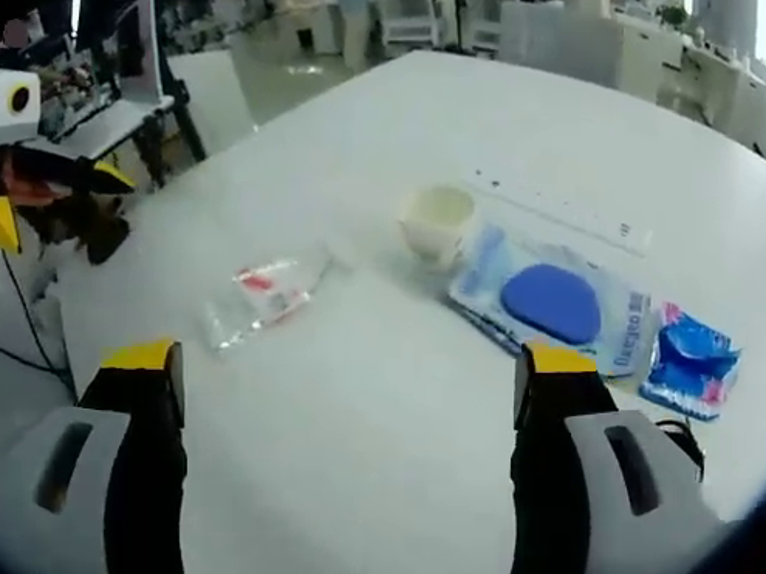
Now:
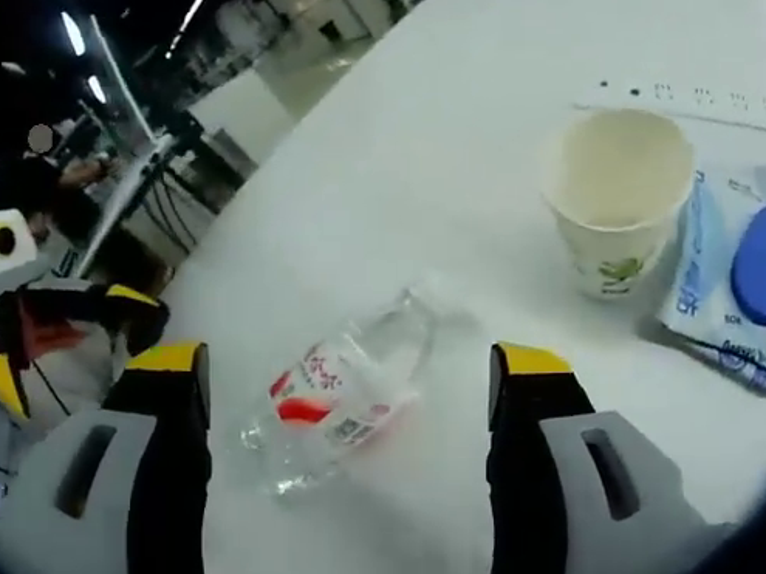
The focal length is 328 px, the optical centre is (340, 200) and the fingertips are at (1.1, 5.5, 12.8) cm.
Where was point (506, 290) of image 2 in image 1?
[374, 260]
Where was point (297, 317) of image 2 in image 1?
[241, 249]
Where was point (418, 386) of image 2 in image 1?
[313, 295]
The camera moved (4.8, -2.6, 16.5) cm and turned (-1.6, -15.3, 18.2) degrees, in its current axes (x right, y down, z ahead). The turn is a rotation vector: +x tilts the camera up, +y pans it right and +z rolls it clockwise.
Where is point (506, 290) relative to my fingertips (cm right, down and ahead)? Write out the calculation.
In image 1: (374, 260)
Lens distortion: too large to triangulate
Depth ~ 17.1 cm
Right of the camera ~ 9.8 cm
Down from the camera ~ 5.3 cm
Offset = (right, down, depth) - fingertips = (9.8, 5.3, 17.1) - (1.1, 5.5, 12.8) = (8.7, -0.2, 4.3) cm
Would closing now pinch that exact spot? no
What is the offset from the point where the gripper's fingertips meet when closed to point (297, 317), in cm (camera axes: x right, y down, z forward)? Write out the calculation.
In image 1: (241, 249)
Lens distortion: small
Without the rotation = (241, 249) rotated by (1.6, 15.3, -18.2) degrees = (348, 252)
Parallax in y = 252 - 317 = -65 px
Pixels from centre = 252 - 200 = 52 px
Depth = (focal length * move down - pixels from centre * move ahead) / parallax = (328 * (-2.6) - 52 * 16.5) / (-65) = (-852.8 - 858) / (-65) = -1710.8 / (-65) = 26.3 cm
Right of the camera ~ -3.6 cm
Down from the camera ~ 9.9 cm
Offset = (right, down, depth) - fingertips = (-3.6, 9.9, 26.3) - (1.1, 5.5, 12.8) = (-4.7, 4.4, 13.5) cm
Would closing now pinch that exact spot? no
